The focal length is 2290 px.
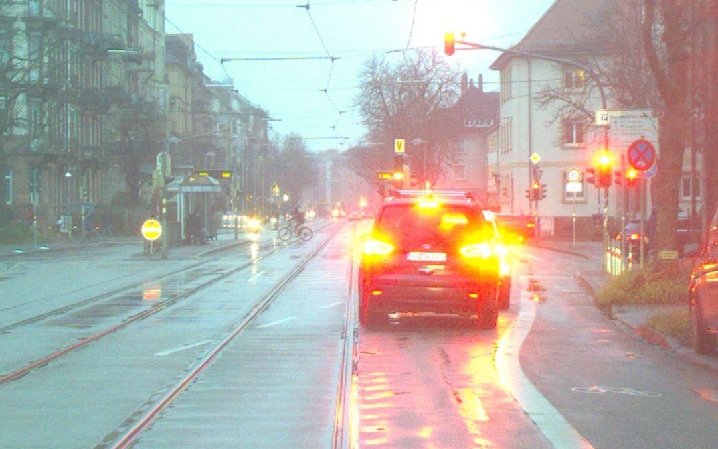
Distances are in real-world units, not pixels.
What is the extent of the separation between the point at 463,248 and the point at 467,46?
30.5 meters

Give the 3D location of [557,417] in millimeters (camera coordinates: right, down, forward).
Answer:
(1485, 1432, 17119)

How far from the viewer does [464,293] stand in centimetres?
2991

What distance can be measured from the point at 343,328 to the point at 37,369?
843cm

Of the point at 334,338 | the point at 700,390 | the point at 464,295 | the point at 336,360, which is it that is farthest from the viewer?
the point at 464,295

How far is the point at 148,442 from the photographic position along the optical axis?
1544cm

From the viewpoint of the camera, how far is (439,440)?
1555cm

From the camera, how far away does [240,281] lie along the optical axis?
72.5 m

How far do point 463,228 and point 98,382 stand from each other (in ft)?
34.9

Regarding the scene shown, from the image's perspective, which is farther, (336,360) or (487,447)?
(336,360)

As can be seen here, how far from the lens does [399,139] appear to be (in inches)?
2888

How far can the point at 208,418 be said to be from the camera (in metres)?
17.0

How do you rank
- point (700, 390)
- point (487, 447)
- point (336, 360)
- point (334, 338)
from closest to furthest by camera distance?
point (487, 447) < point (700, 390) < point (336, 360) < point (334, 338)

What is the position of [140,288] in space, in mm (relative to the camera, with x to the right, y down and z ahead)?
(-6895, 1989, 72226)

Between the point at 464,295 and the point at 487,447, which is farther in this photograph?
the point at 464,295

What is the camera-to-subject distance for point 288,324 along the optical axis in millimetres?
30628

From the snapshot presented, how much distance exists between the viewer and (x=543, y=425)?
54.3 feet

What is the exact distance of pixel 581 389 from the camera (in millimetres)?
20373

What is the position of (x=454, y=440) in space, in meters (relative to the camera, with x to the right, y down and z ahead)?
(0.65, 1.45, 15.53)

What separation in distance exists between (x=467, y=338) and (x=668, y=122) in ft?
69.6

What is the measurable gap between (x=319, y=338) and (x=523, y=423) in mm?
11152

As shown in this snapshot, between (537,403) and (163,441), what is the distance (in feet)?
13.8
